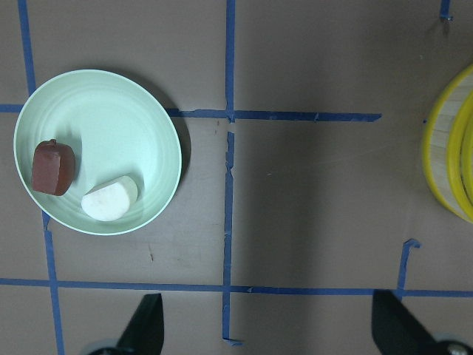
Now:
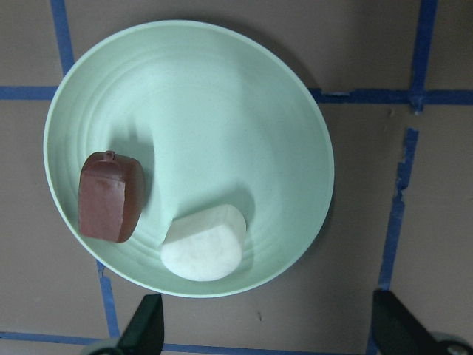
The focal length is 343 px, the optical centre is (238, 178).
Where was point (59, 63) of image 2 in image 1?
[27, 91]
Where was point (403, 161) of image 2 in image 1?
[228, 151]
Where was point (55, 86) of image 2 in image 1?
[23, 104]
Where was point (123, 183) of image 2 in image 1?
[59, 156]
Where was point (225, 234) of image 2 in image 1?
[119, 188]
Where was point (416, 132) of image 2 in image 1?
[233, 134]
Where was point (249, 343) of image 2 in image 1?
[146, 279]
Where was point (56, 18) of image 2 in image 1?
[27, 66]
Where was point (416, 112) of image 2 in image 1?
[231, 123]
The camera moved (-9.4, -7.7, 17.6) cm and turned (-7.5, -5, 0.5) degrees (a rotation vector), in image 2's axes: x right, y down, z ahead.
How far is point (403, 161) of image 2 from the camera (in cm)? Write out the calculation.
In image 1: (228, 151)
Lens distortion: small
Without the rotation = (228, 151) rotated by (7.5, 5, -0.5) degrees = (258, 105)
Shift in x = 258 - 403 = -145 px
Pixels from centre = 258 - 238 = 20 px
Depth = (focal length * move right - pixels from centre * move ahead) / shift = (343 * (-9.4) - 20 * 17.6) / (-145) = (-3224.2 - 352) / (-145) = -3576.2 / (-145) = 24.7 cm
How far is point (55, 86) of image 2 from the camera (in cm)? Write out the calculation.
In image 1: (23, 104)
Lens distortion: small
Without the rotation = (23, 104) rotated by (7.5, 5, -0.5) degrees = (55, 62)
Shift in y = 62 - 86 = -24 px
Pixels from centre = 62 - 178 = -116 px
Depth = (focal length * move down - pixels from centre * move ahead) / shift = (343 * (-7.7) - (-116) * 17.6) / (-24) = (-2641.1 - (-2041.6)) / (-24) = -599.5 / (-24) = 25.0 cm
